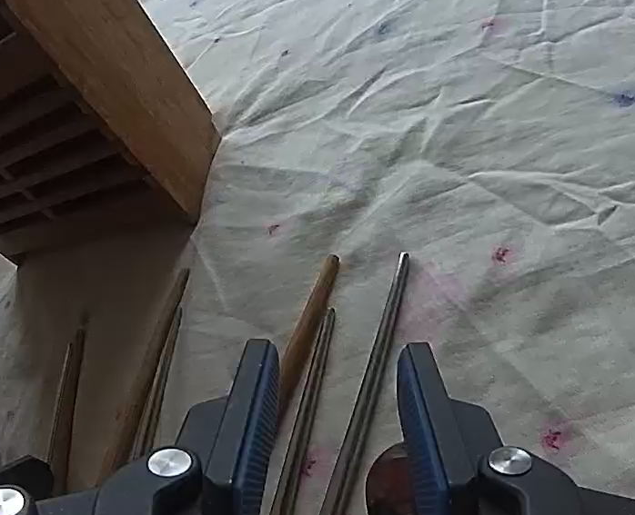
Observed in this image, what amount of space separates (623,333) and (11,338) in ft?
0.911

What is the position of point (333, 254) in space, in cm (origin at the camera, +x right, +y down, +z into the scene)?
(0.6, -0.1, 20.5)

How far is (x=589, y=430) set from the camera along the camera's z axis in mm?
133

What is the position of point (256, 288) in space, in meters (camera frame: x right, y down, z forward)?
(-0.023, 0.012, 0.211)

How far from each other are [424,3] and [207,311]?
19.1 cm

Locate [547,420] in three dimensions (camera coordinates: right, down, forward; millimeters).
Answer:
(62, 46, 140)

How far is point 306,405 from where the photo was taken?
0.577ft

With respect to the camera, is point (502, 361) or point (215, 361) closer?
point (502, 361)

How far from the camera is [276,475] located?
166 mm

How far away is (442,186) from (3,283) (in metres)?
0.254

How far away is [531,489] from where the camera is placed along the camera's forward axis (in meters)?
0.068

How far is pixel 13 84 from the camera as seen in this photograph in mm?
186

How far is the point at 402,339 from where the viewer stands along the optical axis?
0.174 metres

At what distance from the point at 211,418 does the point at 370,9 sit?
259 millimetres

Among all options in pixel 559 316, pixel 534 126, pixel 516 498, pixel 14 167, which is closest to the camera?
pixel 516 498

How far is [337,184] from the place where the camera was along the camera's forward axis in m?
0.223

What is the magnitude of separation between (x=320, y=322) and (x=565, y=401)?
3.38 inches

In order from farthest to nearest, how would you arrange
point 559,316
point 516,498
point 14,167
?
point 14,167 > point 559,316 > point 516,498

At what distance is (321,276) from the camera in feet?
0.651

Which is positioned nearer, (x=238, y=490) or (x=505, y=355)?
(x=238, y=490)

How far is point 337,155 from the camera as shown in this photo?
23.2 cm

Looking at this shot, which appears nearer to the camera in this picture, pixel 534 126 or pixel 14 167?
pixel 534 126

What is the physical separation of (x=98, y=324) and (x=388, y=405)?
0.467ft
